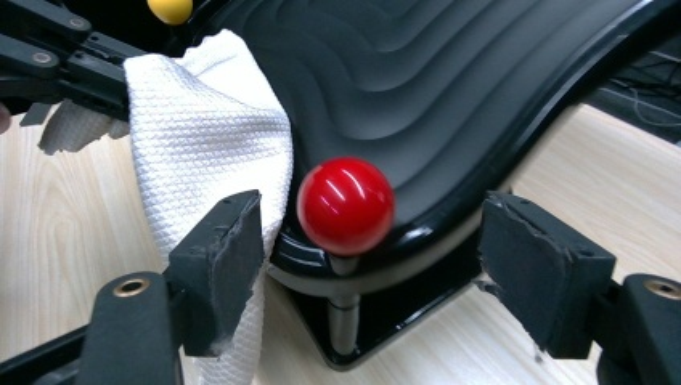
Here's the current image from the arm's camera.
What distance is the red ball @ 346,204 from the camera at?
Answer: 105 mm
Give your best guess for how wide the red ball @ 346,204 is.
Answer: 31 mm
